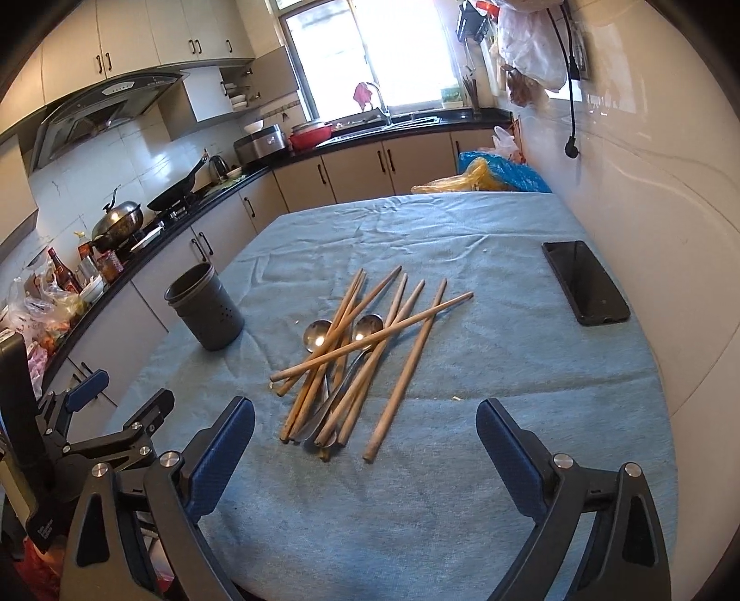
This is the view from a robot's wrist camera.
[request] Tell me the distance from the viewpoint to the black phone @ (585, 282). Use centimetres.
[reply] Approximately 27.0 centimetres
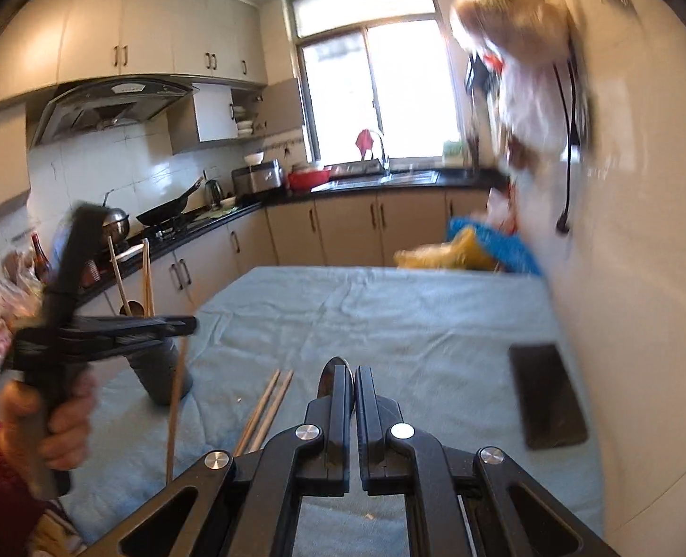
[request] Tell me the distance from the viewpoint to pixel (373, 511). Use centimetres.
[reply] Approximately 18.7 centimetres
